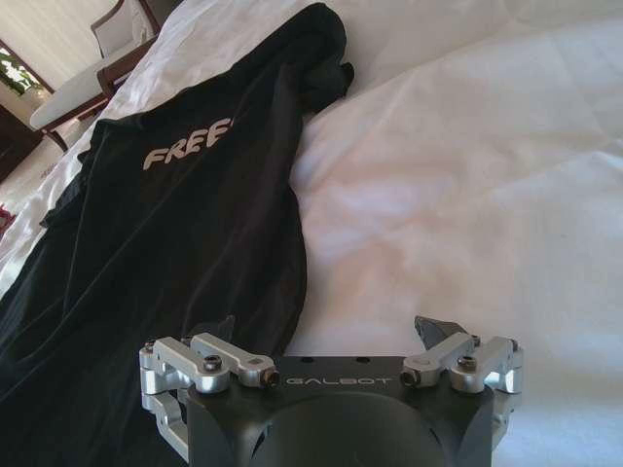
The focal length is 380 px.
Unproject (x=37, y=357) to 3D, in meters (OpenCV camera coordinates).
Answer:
(-0.263, 0.118, 0.370)

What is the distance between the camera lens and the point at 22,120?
4.374 m

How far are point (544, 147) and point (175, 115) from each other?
0.553 meters

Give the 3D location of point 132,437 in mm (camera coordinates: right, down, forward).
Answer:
(-119, 138, 260)

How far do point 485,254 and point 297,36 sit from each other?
1.491 feet

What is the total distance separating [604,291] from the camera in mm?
182

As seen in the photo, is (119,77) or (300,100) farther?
(119,77)

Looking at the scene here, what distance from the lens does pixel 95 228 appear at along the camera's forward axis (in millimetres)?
474

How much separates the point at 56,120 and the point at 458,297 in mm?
4015

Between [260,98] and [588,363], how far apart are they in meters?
0.454

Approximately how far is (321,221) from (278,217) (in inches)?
1.72

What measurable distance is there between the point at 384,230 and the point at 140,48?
68.21 inches

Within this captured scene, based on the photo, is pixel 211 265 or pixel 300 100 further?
pixel 300 100

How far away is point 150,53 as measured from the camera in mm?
1179

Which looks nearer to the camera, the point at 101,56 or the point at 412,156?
the point at 412,156

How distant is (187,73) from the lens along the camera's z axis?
0.782 meters

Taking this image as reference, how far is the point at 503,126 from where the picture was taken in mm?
272

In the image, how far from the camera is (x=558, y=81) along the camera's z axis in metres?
0.266

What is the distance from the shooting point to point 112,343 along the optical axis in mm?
342

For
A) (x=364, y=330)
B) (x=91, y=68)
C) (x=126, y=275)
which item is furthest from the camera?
(x=91, y=68)

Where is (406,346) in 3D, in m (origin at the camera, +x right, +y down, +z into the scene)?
(0.057, 0.062, 0.215)

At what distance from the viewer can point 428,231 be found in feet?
0.845

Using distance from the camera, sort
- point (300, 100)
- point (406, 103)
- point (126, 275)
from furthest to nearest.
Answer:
point (300, 100), point (126, 275), point (406, 103)
